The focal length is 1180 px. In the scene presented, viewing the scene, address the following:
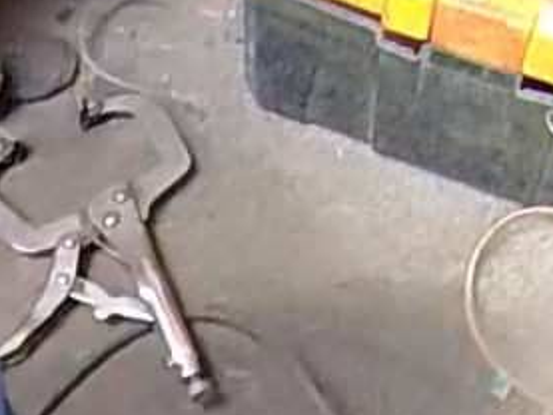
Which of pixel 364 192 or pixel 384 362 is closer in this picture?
pixel 384 362

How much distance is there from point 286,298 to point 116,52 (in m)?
0.29

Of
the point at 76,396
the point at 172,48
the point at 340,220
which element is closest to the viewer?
the point at 76,396

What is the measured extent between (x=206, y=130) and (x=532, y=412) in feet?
1.10

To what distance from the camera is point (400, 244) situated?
857mm

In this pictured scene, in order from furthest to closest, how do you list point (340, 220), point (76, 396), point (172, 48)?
point (172, 48)
point (340, 220)
point (76, 396)

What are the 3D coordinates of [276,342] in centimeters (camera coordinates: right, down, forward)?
(0.0, 9.2, 80.8)

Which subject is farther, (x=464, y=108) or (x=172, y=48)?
(x=172, y=48)

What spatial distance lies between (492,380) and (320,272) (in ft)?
0.46

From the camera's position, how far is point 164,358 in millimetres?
789

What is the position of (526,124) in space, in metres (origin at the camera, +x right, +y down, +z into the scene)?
(0.168, -0.056, 0.788)

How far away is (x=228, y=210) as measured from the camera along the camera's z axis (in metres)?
0.84

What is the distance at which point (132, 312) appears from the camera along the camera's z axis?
2.625 ft

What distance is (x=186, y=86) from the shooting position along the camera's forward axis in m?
0.94

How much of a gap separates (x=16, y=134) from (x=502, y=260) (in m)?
0.38

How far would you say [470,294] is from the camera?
2.729 feet

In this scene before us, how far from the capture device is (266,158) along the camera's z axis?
0.93m

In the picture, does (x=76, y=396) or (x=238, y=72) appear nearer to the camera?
(x=76, y=396)

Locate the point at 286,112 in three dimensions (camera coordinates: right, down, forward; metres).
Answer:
(0.008, -0.075, 0.925)

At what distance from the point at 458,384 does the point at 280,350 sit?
0.398 ft

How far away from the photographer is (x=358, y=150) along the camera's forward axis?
2.998 ft

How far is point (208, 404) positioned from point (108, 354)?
0.08 m

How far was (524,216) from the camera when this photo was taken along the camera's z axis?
869mm
